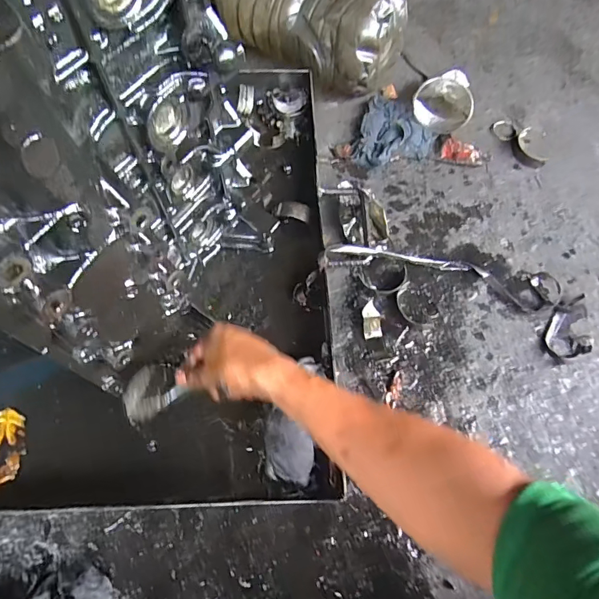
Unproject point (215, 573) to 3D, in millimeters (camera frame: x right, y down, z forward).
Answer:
(-95, 310, 497)

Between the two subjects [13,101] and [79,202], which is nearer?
[13,101]

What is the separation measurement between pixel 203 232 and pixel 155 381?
0.21m

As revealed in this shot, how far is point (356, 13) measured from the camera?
664 mm

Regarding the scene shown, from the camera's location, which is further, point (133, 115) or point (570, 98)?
point (570, 98)

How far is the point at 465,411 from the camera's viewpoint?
22.48 inches

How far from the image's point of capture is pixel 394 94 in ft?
2.64

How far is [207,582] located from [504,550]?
368 mm

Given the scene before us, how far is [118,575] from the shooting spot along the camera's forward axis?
1.629 feet

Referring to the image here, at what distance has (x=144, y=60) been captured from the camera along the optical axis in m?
0.38

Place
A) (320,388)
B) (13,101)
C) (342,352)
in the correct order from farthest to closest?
(342,352), (320,388), (13,101)

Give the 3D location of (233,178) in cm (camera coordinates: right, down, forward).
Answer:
(-9.1, -16.6, 60.3)

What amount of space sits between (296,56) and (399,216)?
1.090ft

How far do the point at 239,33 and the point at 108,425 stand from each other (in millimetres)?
710

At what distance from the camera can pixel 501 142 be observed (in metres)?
0.77

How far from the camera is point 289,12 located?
71.7 centimetres

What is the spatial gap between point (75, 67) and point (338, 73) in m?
0.51

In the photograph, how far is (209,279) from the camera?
2.267 feet

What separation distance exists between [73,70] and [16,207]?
0.12 meters

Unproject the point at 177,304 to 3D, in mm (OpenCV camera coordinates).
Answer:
(-129, 6, 464)

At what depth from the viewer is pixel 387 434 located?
0.32 metres

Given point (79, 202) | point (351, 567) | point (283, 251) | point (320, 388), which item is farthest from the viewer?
point (283, 251)
